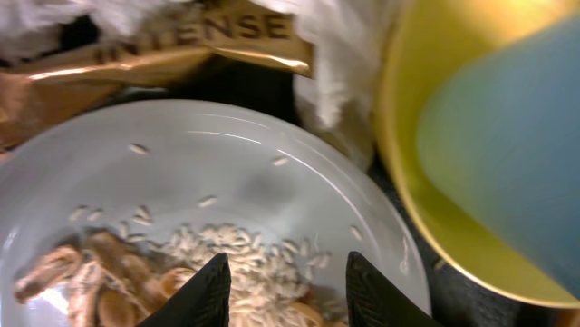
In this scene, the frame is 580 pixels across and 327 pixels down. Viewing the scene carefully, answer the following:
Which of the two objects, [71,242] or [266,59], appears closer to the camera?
[266,59]

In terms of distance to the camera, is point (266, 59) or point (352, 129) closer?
point (266, 59)

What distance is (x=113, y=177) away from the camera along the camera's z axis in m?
0.118

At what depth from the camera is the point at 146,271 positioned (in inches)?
4.83

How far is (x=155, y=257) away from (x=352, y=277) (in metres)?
0.085

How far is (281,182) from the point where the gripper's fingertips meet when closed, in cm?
3.8

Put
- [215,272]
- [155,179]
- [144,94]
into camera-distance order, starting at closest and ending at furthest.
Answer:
[215,272] → [144,94] → [155,179]

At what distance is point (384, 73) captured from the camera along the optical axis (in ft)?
0.289

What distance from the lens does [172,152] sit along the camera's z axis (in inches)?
4.60

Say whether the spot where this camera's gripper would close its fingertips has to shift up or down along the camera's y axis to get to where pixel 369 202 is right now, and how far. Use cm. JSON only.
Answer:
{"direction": "up", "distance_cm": 1.8}

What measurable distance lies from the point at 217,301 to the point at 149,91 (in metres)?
0.070

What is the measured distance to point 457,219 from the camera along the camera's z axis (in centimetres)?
10.4

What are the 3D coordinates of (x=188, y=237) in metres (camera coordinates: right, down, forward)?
(-0.044, 0.031, 0.125)

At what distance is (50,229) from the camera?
12.0cm

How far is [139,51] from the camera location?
0.083 metres

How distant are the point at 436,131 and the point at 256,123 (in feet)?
0.227

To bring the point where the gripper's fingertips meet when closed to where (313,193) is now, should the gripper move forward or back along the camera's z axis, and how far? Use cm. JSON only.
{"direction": "forward", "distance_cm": 2.8}

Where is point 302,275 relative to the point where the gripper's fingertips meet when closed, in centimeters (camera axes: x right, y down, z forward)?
(0.6, 1.6, 3.6)

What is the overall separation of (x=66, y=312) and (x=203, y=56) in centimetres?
12.4

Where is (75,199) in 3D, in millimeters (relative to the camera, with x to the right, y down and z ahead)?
(-87, 14, 118)

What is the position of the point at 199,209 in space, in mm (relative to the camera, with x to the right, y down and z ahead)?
(-39, 19, 125)

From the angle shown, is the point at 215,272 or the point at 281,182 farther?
the point at 281,182

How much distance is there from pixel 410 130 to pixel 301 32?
0.064m

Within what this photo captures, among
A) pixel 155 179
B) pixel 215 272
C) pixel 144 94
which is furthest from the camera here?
pixel 155 179

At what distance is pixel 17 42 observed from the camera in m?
0.099

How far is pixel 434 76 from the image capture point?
121mm

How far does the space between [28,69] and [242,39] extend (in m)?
0.063
